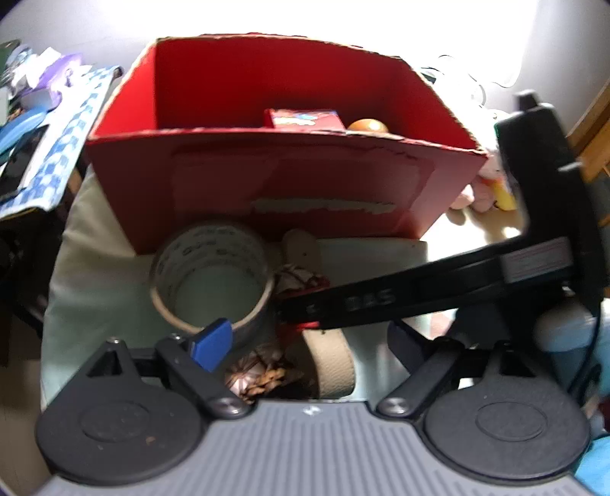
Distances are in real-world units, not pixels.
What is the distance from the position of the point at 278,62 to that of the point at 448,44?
0.666 meters

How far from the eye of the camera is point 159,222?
19.2cm

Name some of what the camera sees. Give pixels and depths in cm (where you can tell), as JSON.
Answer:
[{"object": "red cardboard box", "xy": [267, 179], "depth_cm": 18.0}, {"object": "blue-checked box", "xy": [65, 141]}, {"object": "tape roll", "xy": [214, 275], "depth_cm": 23.2}, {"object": "small red packet", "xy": [303, 118], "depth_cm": 30.1}, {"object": "pale table", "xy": [95, 275], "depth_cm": 20.4}, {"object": "orange ball", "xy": [368, 126]}]

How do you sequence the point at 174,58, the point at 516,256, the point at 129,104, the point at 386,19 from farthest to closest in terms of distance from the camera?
the point at 386,19 → the point at 174,58 → the point at 129,104 → the point at 516,256

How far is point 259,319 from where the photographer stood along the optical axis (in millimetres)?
178

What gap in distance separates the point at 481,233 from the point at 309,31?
0.609 metres

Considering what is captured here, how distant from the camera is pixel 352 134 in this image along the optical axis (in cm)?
16.0

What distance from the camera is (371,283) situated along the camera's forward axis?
11.8 cm

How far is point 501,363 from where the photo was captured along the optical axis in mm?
72

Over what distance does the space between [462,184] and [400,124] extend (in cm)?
13.4

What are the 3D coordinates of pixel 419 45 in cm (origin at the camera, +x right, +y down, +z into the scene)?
(30.1, -58.4, 59.9)

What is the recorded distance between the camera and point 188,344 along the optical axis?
0.099m

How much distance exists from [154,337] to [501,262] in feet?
0.755

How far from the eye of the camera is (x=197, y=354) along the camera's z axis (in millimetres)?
99

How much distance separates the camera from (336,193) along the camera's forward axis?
206mm

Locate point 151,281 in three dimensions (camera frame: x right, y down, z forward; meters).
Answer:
(-0.104, 0.018, 0.161)

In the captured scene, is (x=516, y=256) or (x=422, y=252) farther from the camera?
(x=422, y=252)

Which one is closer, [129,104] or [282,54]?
[129,104]
